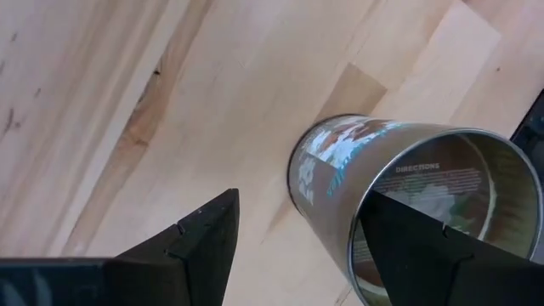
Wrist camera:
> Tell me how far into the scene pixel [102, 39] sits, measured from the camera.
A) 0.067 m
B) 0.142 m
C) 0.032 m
B)
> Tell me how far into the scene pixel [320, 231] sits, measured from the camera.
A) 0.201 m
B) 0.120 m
B)
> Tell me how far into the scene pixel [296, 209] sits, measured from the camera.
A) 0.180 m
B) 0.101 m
A)
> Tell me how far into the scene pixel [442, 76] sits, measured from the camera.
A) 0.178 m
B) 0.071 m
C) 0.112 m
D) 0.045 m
A)
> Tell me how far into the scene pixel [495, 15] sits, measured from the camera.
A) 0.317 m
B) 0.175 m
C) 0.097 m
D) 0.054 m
B)
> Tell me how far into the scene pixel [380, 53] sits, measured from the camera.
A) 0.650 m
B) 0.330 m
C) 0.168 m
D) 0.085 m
C)
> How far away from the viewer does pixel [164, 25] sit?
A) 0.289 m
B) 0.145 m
B)
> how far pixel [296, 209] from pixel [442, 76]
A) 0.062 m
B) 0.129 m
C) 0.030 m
B)
